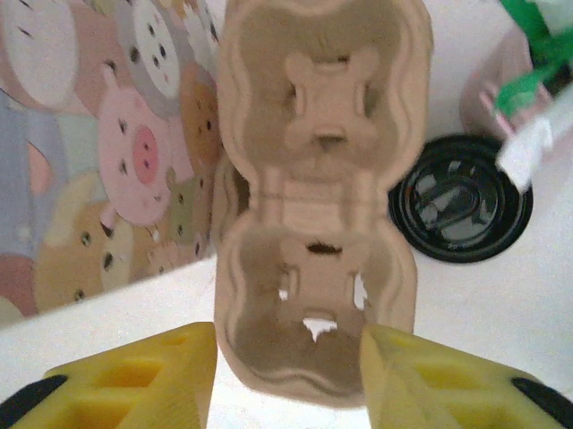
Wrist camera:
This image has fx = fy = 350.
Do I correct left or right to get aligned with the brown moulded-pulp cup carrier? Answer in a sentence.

In the photo, the brown moulded-pulp cup carrier is found to the right of the gripper.

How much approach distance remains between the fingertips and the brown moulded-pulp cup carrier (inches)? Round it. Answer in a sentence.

Looking down the gripper's axis, the fingertips are behind the brown moulded-pulp cup carrier by 4 inches.

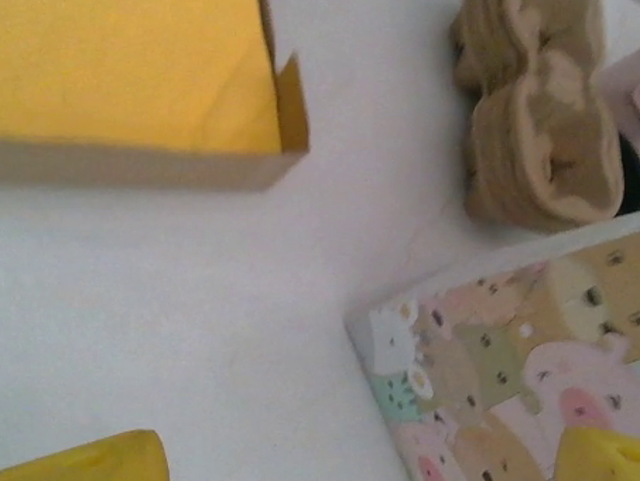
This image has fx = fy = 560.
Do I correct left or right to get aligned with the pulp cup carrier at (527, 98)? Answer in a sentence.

In the photo, the pulp cup carrier at (527, 98) is found to the right of the gripper.

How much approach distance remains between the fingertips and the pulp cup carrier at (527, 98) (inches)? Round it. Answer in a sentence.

Looking down the gripper's axis, the fingertips are behind the pulp cup carrier at (527, 98) by 13 inches.

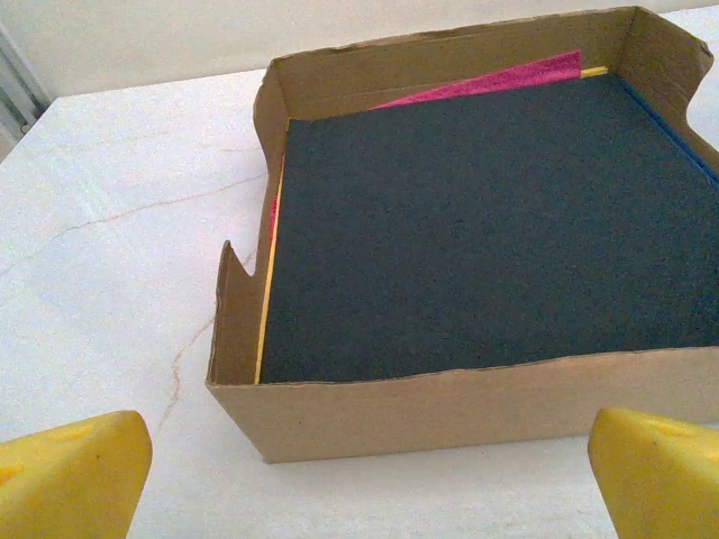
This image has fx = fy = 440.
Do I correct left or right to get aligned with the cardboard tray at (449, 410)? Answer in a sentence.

In the photo, the cardboard tray at (449, 410) is found to the right of the gripper.

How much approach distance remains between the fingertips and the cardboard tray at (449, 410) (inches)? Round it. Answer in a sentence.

Looking down the gripper's axis, the fingertips are behind the cardboard tray at (449, 410) by 1 inch.

